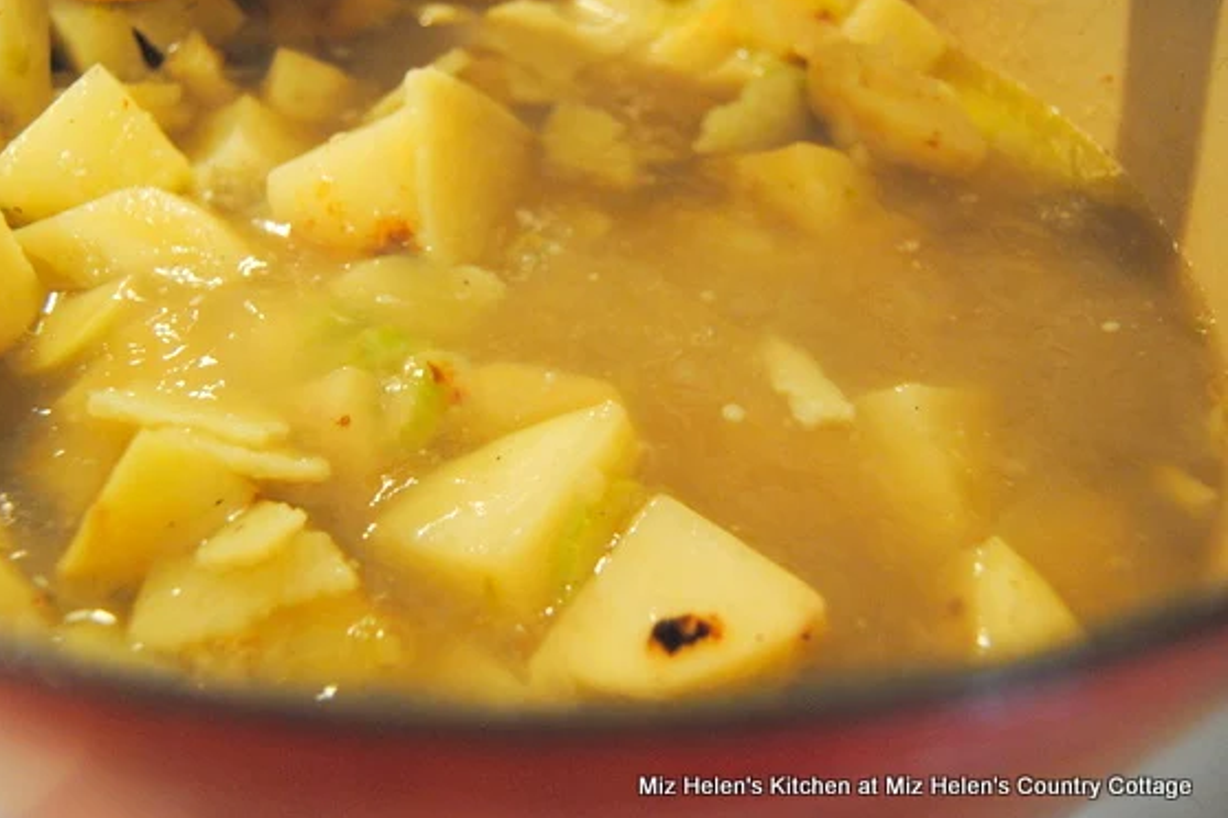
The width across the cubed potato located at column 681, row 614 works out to 24 mm.
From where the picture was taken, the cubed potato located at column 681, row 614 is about 237 mm away.
